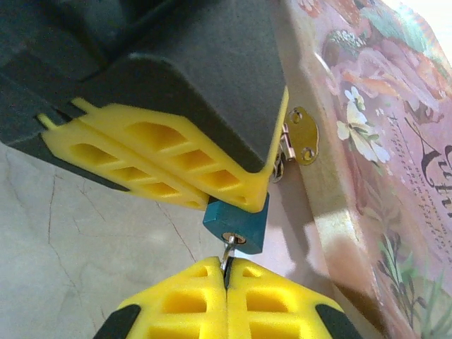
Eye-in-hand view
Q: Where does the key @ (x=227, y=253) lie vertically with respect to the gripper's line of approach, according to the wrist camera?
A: 0.9cm up.
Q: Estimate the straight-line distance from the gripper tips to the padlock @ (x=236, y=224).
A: 2.2cm.
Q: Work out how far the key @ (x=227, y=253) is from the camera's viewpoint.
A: 8.9cm.
